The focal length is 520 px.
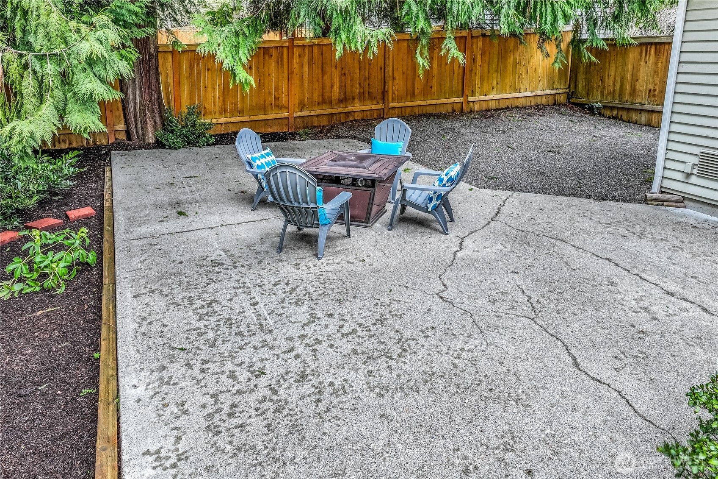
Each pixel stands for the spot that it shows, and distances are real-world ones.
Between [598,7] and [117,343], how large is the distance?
10.1 metres

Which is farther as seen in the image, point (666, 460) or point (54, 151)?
point (54, 151)

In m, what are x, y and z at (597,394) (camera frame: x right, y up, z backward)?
(1.33, -0.86, -2.88)

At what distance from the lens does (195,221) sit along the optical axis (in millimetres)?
5719

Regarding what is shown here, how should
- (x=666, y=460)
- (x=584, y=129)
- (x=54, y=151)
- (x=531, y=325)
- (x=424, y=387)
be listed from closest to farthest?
1. (x=666, y=460)
2. (x=424, y=387)
3. (x=531, y=325)
4. (x=54, y=151)
5. (x=584, y=129)

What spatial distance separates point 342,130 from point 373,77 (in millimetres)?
1406

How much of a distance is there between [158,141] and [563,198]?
7020 millimetres

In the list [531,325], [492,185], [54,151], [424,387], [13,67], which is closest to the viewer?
[424,387]

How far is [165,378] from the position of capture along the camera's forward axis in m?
3.03

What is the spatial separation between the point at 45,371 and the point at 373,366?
6.58ft

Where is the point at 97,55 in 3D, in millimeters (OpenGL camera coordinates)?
(-2377, 1669, -4703)

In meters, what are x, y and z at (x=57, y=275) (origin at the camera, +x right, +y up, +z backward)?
(-2.48, -0.29, -4.25)

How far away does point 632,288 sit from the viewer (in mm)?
4180

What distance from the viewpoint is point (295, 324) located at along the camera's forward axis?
364cm

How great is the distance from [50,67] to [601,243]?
540 centimetres

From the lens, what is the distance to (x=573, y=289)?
4.16m

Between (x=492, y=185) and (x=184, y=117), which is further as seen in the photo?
(x=184, y=117)

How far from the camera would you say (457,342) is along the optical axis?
341 centimetres

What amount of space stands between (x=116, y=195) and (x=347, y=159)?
305cm

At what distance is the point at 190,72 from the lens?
31.2ft

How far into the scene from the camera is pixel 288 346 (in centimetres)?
337

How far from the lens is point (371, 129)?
34.3 feet

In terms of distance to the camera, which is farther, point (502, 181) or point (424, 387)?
point (502, 181)
